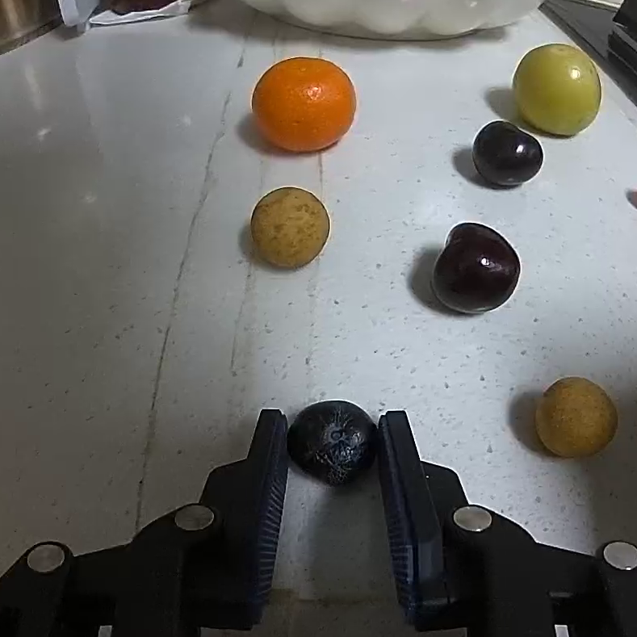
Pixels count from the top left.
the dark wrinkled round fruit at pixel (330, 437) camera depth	12 centimeters
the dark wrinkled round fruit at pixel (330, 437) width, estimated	2 centimeters
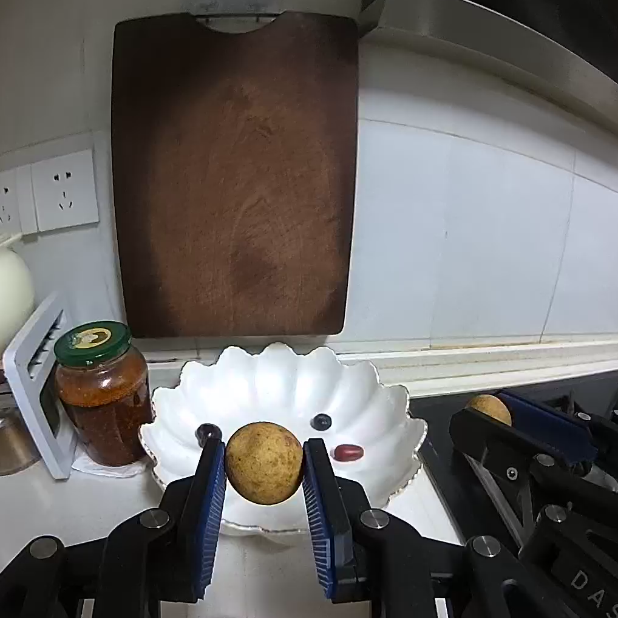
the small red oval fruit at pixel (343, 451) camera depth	38 centimeters
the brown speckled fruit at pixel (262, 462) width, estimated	2 centimeters
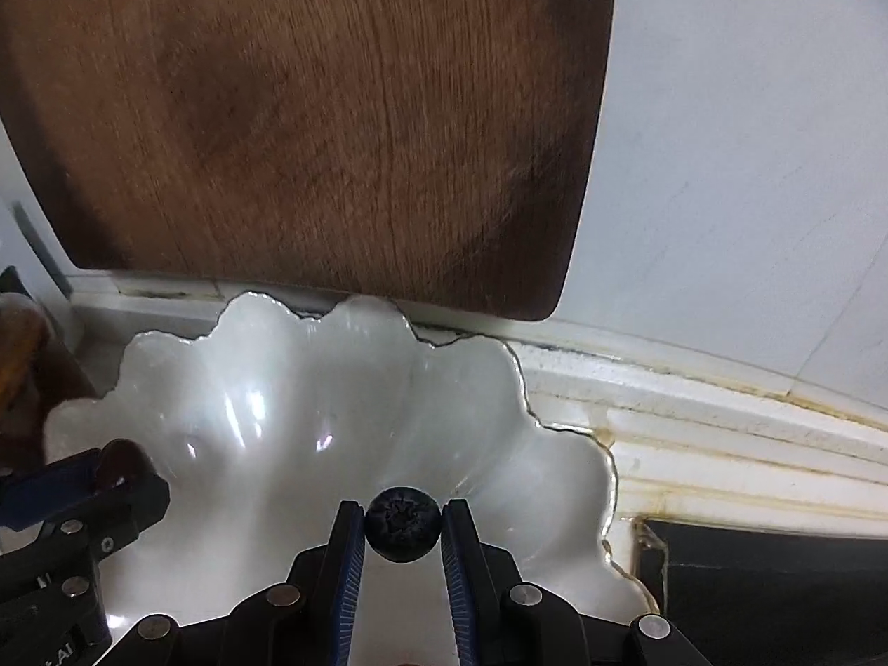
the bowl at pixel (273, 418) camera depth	22 centimeters
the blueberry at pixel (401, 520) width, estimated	2 centimeters
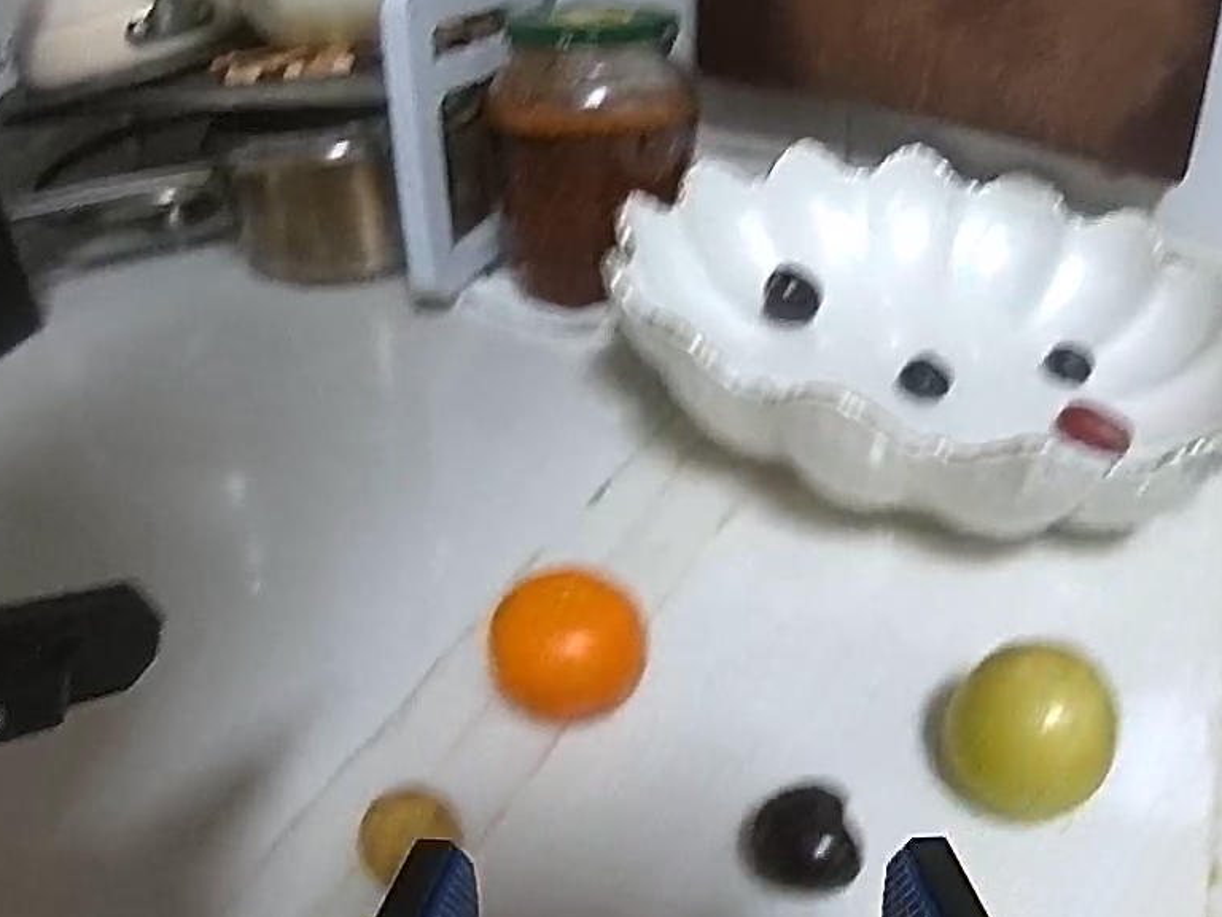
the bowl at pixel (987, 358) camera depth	43 centimeters
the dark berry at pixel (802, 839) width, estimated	3 centimeters
